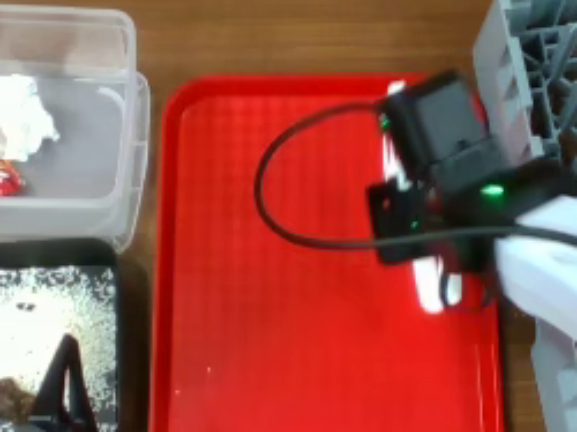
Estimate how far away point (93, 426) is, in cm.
72.8
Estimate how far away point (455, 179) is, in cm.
66.2
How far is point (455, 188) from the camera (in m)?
0.663
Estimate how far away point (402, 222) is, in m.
0.790
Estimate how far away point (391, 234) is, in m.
0.790
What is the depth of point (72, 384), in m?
0.731
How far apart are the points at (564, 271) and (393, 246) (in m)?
0.244
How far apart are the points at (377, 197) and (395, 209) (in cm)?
1.7
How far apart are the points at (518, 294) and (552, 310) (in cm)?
2.9
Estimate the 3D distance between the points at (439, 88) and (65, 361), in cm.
30.6
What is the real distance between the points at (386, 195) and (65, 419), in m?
0.286
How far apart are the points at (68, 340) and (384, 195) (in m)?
0.254
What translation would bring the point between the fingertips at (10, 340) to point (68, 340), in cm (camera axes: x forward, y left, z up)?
-2.4, -4.6, 0.1
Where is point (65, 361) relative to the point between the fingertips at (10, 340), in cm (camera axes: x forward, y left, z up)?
-3.4, -4.7, -1.3
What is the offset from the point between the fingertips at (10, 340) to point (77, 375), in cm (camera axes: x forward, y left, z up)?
-2.0, -5.2, -2.4
